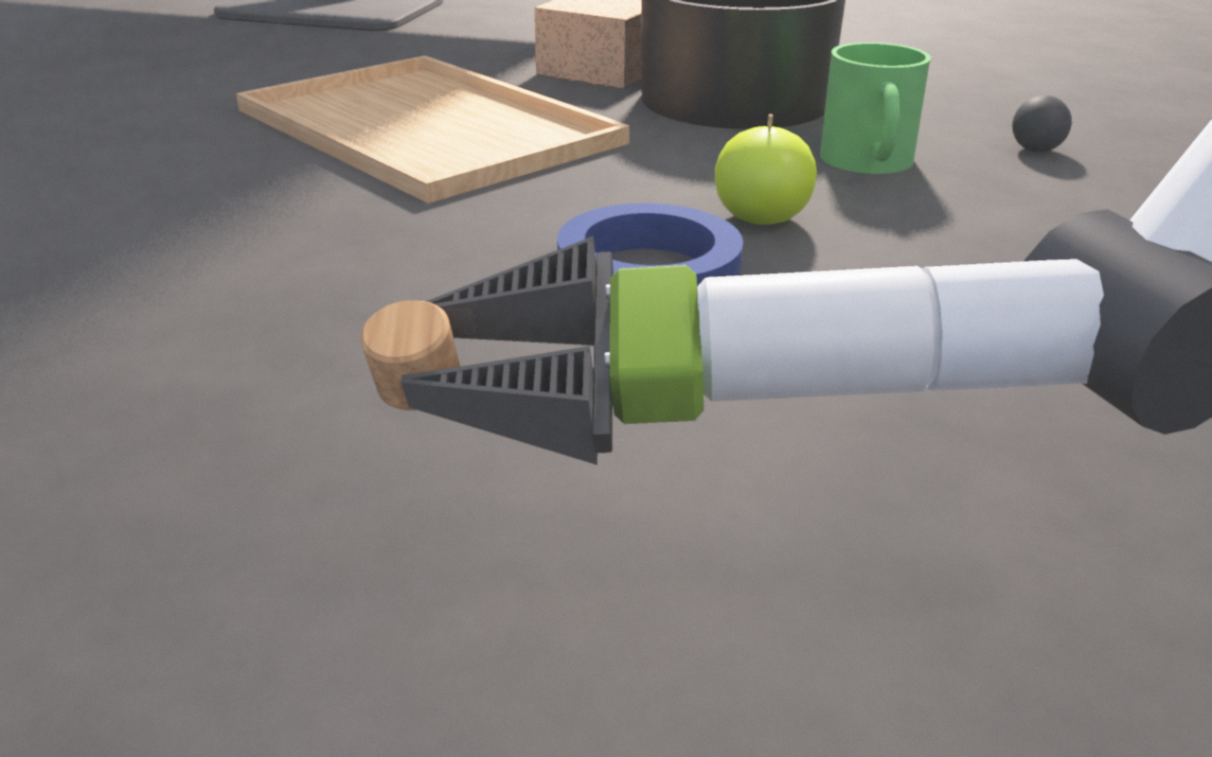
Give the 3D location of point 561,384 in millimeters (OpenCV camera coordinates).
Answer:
(-15, 2, 365)

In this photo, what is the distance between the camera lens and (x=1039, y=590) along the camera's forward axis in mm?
408

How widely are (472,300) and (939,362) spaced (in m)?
0.163

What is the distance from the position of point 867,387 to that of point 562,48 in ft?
2.307

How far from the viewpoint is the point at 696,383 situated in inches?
14.03

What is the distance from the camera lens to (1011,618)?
0.395m

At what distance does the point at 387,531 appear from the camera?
17.12 inches

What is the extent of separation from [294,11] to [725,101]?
566mm

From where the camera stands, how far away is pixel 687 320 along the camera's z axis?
368 mm

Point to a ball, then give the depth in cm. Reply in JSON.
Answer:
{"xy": [1042, 123], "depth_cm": 81.0}

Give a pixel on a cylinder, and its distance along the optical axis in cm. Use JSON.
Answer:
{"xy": [406, 346], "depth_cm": 36.9}

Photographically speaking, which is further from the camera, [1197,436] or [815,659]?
[1197,436]

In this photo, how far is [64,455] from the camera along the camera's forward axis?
478mm

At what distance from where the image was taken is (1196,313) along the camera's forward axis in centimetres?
33.3

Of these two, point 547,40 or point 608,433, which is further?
point 547,40

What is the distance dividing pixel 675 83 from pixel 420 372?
57.6 cm

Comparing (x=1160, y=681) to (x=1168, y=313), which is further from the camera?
(x=1160, y=681)

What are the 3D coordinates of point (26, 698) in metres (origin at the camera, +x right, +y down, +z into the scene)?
(-0.192, 0.106, 0.358)

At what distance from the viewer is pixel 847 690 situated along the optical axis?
0.365 meters
